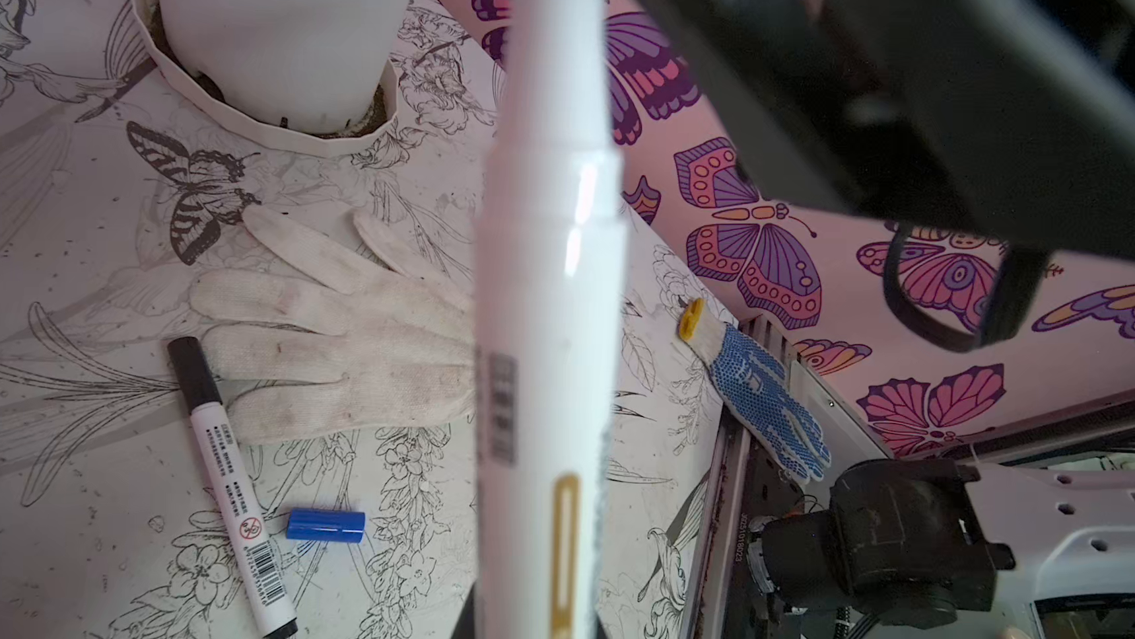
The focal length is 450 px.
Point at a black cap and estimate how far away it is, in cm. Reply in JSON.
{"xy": [192, 372], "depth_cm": 21.0}
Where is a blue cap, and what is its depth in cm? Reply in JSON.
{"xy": [311, 523], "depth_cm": 21.1}
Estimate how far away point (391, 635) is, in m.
0.219
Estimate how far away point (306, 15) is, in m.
0.242
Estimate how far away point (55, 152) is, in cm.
22.6
